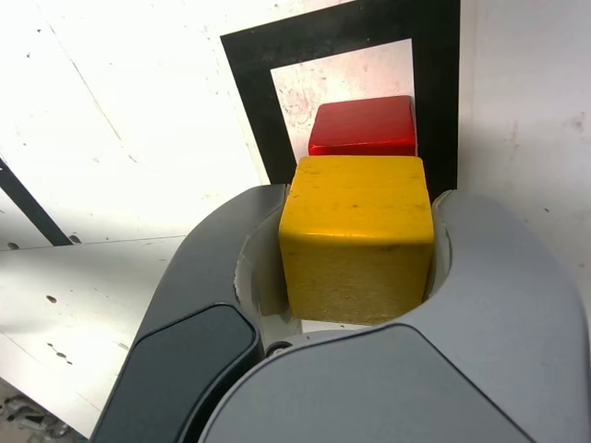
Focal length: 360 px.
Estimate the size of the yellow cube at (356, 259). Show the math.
True span ≈ 5.3 cm
Opposite edges: (356, 156), (356, 323)
Span in the image = 323 - 156 = 167 px
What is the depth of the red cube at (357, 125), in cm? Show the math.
True span ≈ 4.0 cm
Opposite edges: (314, 125), (414, 125)
Span in the image = 414 - 314 = 100 px
Distance = focal length * true span / span in the image = 360 * 4.0 / 100 = 14.4 cm
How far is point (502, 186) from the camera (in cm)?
18.0
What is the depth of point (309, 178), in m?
0.11
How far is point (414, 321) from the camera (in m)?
0.06
